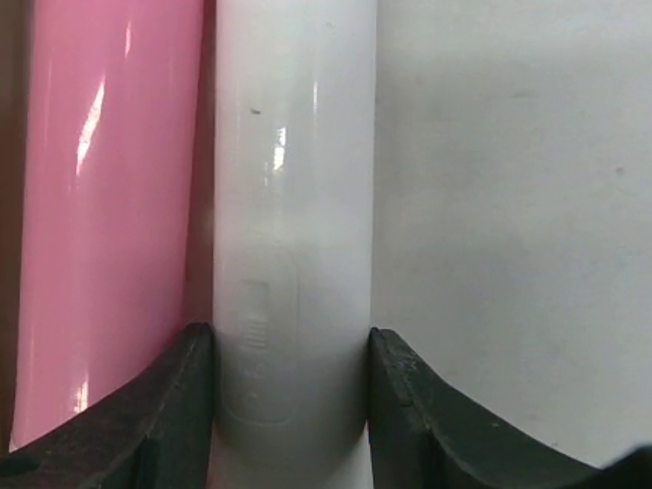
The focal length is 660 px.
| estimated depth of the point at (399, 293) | 6.6 in |
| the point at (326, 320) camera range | 5.0 in |
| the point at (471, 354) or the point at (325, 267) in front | The point at (325, 267) |
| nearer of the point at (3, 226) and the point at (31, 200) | The point at (31, 200) |
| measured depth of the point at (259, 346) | 5.0 in |
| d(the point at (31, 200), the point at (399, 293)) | 3.5 in |
